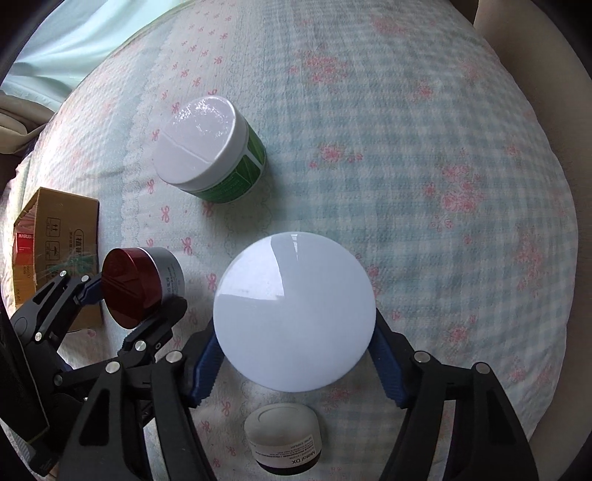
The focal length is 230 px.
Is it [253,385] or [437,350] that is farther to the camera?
[253,385]

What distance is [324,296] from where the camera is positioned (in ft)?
0.275

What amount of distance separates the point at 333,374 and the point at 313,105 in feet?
0.605

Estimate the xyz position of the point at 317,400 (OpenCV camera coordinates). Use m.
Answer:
(0.017, 0.116, 0.153)

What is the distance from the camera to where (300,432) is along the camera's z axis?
118mm

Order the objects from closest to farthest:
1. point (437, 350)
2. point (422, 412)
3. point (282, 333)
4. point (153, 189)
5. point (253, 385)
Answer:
point (422, 412) < point (282, 333) < point (437, 350) < point (253, 385) < point (153, 189)

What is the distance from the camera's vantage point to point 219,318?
0.286 feet

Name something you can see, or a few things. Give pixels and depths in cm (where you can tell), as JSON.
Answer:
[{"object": "white-lidded jar", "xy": [295, 316], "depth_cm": 8.4}, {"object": "bedspread", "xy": [444, 166], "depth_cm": 13.4}, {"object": "small frosted jar", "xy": [283, 433], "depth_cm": 11.7}, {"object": "red-lidded jar", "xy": [138, 283], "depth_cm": 10.0}, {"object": "green jar", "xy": [211, 150], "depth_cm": 11.7}, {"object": "cardboard box", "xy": [55, 229]}]

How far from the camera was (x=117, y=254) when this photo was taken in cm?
10.0

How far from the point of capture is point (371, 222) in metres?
0.147

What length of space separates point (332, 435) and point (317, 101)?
279mm

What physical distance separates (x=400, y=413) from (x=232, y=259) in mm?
185

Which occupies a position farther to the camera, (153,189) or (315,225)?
(153,189)

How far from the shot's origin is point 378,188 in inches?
5.73

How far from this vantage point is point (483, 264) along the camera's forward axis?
0.417 ft

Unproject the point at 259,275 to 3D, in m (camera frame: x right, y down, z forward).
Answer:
(-0.014, 0.008, 0.087)

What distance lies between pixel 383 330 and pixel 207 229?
0.149m

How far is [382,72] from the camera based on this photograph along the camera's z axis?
14.2 cm
